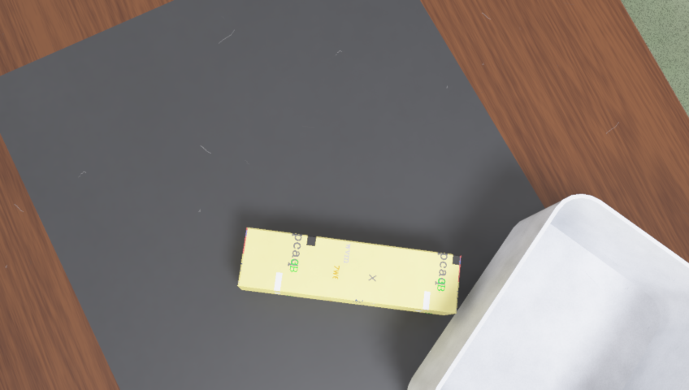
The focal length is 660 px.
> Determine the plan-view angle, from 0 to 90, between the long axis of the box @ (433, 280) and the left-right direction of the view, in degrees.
7
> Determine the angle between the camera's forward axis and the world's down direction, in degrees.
13
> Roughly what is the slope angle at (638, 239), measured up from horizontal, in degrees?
90
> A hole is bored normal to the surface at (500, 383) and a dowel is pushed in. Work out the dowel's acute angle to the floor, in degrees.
90
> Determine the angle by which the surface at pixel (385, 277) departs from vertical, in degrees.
90
